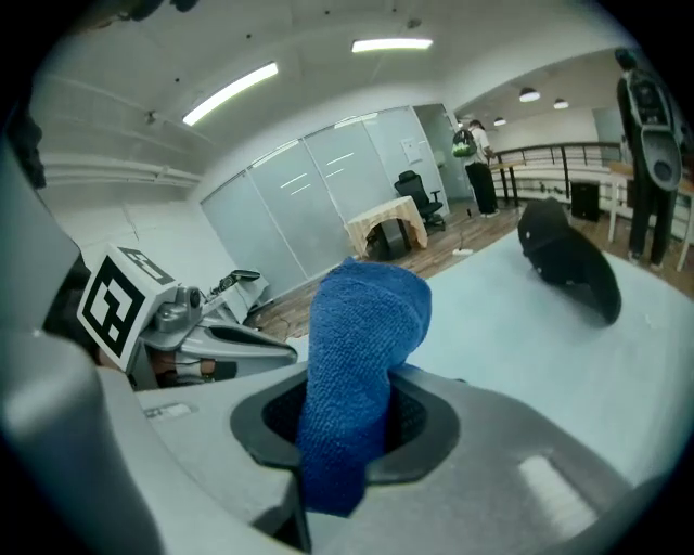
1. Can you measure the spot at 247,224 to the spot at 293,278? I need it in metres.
I get 1.25 metres.
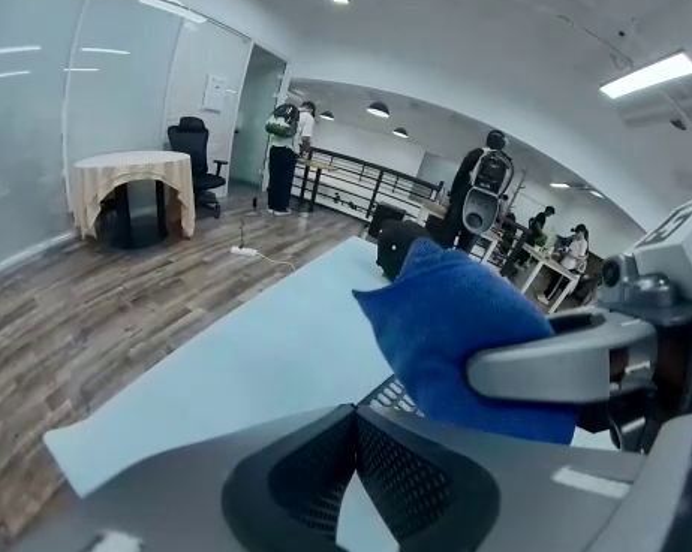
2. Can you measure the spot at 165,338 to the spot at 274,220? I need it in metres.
I get 2.06 metres.
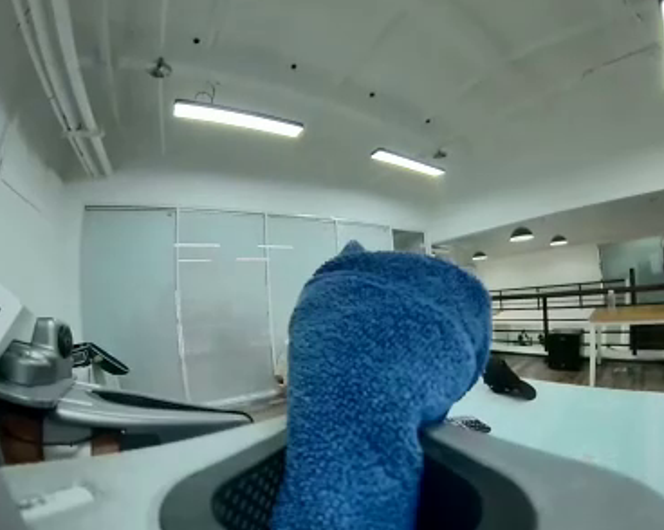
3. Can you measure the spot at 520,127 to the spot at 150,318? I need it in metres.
I get 5.46 metres.
